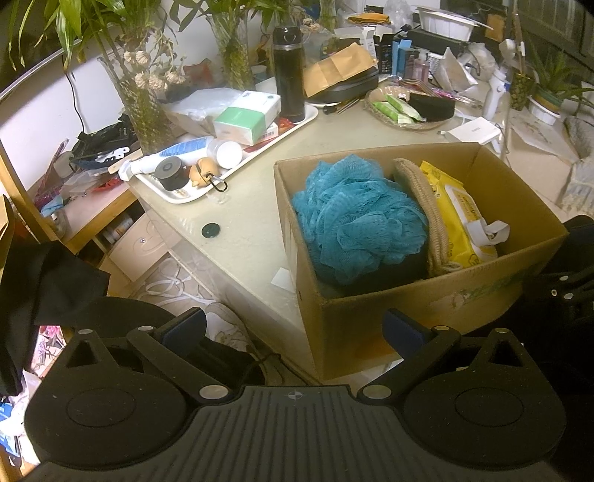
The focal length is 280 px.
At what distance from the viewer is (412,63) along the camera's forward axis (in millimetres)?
706

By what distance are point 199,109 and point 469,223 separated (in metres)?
0.571

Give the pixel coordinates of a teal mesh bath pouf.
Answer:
(356, 219)

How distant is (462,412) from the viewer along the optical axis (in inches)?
1.81

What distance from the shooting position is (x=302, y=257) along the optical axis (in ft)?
0.602

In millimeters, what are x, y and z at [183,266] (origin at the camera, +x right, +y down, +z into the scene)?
(-377, 65, 889)

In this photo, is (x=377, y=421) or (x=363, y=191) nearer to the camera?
(x=377, y=421)

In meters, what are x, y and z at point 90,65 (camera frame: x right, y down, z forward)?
(-0.733, -0.657, 0.619)

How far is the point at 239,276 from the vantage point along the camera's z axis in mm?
381

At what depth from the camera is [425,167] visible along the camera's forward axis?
275 mm

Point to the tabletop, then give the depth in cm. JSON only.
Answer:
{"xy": [259, 237], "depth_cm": 41.8}

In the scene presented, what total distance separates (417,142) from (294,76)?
12.41 inches

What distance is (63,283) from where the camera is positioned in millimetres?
364

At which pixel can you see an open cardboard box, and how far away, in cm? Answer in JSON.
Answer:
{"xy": [419, 307], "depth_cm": 17.8}

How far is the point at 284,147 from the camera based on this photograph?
0.556m

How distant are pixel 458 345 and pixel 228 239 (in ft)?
1.243

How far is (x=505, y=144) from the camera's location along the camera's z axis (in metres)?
0.571

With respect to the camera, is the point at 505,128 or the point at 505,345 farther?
the point at 505,128

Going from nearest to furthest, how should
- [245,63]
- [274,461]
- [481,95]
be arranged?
1. [274,461]
2. [245,63]
3. [481,95]

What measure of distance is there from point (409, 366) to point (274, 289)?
30.2 centimetres
